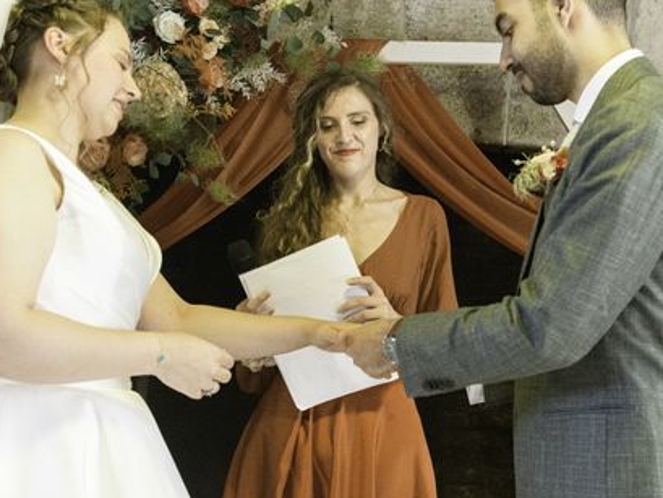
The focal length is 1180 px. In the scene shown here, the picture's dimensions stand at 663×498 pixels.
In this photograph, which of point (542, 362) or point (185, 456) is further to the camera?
point (185, 456)

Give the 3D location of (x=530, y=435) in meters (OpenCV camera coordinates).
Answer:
(0.40, 0.37, 2.35)

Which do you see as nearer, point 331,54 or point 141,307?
point 141,307

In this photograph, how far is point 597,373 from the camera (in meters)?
2.27

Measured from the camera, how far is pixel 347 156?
3.44 m

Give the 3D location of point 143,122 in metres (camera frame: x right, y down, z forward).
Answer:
(-0.55, -0.37, 3.44)

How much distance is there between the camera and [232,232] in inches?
192

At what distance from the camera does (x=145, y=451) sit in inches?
90.4

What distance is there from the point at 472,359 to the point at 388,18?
74.6 inches

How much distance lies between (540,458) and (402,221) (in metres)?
1.26

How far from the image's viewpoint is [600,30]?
2.44 m

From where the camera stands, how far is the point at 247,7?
357cm

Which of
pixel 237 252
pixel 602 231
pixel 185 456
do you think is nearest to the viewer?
pixel 602 231

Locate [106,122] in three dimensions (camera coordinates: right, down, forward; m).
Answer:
(-0.47, -0.26, 2.47)

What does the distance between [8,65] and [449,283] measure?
1.50 meters

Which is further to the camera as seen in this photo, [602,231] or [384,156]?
[384,156]

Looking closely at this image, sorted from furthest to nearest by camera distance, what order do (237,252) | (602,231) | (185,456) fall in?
(185,456)
(237,252)
(602,231)

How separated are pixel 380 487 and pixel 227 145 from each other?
44.5 inches

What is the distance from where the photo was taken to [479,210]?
370 cm

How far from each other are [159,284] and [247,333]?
0.23 m

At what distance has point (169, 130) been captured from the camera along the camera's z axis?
345cm

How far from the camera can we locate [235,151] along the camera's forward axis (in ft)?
11.8

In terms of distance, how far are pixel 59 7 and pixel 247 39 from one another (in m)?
1.19
